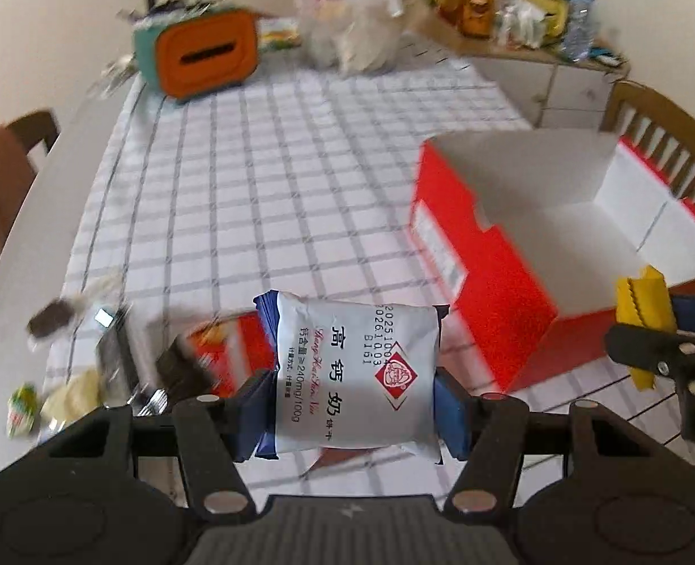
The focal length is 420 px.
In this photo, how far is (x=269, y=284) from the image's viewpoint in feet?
1.28

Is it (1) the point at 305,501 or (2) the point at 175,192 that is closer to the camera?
(1) the point at 305,501

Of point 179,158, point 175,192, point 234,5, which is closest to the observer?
point 175,192

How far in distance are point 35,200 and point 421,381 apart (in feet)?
1.91

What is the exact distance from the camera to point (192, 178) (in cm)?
49.3

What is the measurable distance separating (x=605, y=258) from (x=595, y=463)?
451mm

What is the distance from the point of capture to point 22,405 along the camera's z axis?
0.876 feet

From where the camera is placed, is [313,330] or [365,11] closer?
[313,330]

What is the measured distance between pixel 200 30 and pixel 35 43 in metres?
0.66

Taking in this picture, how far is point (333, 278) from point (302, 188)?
144 millimetres

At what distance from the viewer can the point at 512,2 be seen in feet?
2.74

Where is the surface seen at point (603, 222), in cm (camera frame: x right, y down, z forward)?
(33.0, -7.6, 47.2)

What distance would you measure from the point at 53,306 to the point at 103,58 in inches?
34.34

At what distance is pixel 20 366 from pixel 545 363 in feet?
1.51

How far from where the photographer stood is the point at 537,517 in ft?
0.17

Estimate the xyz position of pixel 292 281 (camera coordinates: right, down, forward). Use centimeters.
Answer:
(-5.1, -0.1, 39.3)

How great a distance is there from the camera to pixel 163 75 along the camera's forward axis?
22.28 inches

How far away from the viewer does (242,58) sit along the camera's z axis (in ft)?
2.09

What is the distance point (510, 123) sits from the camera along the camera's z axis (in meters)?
0.64

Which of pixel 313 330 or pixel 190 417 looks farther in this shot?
pixel 313 330

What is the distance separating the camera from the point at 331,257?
0.41 metres

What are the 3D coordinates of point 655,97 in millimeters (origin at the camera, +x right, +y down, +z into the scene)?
(832, -496, 839)

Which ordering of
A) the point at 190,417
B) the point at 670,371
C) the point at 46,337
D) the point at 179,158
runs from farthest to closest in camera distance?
the point at 179,158 > the point at 46,337 > the point at 670,371 > the point at 190,417
